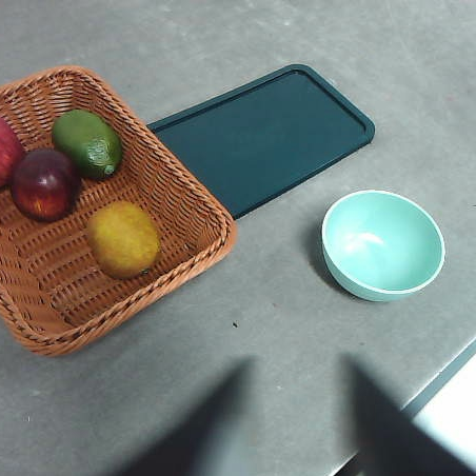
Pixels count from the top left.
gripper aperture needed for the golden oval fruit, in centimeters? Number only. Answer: 5.7
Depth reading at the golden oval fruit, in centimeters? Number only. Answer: 41.6
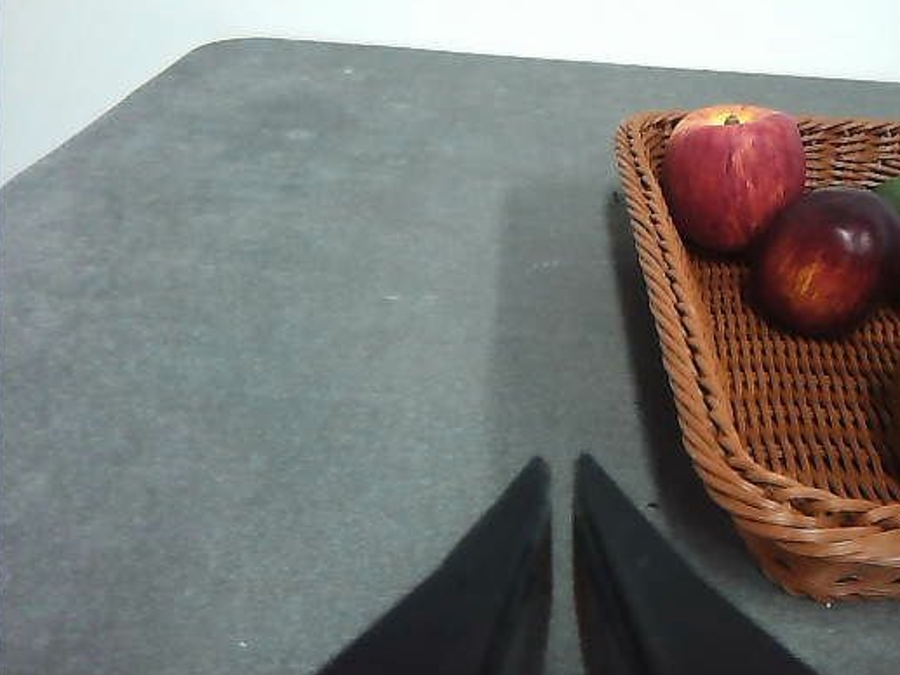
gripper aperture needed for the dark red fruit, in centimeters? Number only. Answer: 6.9
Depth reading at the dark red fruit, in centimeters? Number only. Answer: 32.2
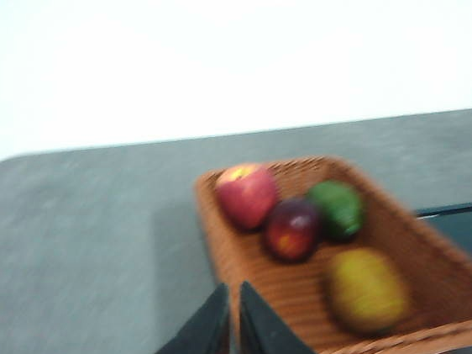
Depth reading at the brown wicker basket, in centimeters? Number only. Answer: 29.6
